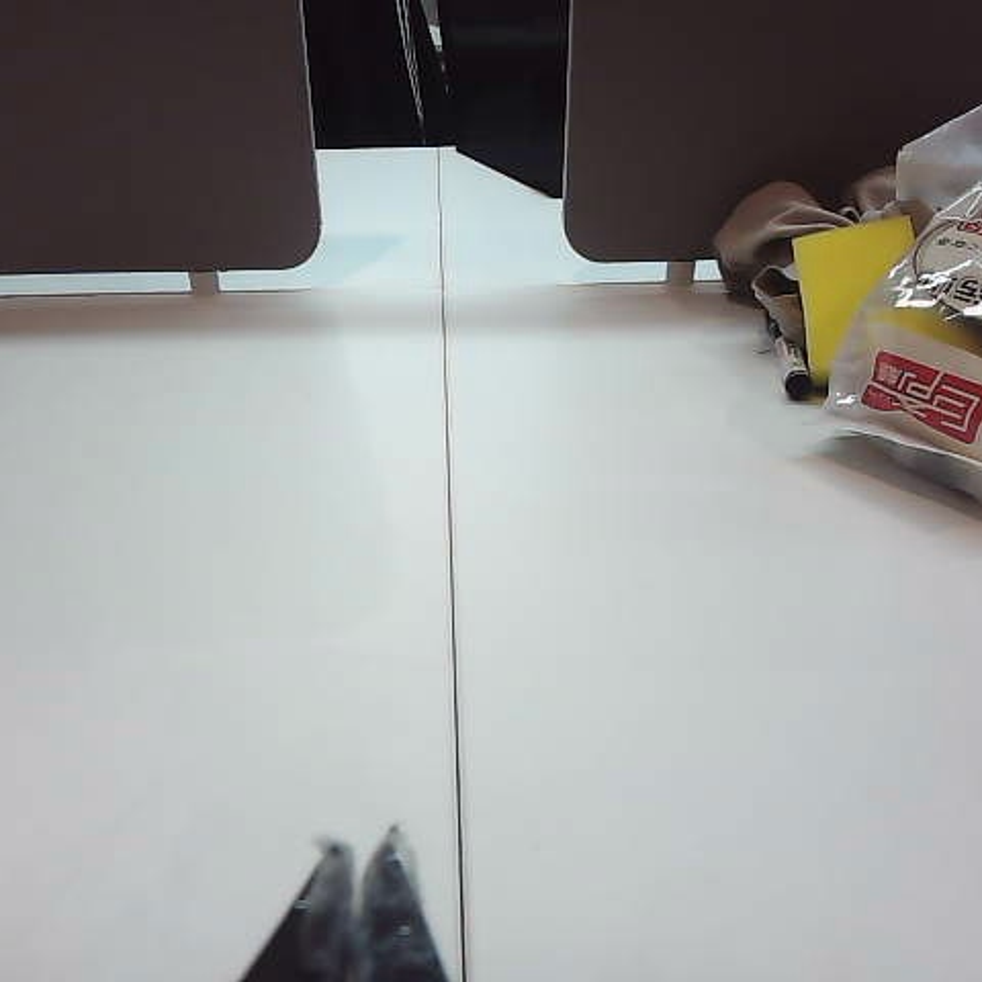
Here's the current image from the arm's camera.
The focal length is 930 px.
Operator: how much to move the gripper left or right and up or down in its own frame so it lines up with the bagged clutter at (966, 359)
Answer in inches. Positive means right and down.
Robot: (+9.6, +3.8)
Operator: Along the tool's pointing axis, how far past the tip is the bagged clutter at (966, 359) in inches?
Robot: 13.9
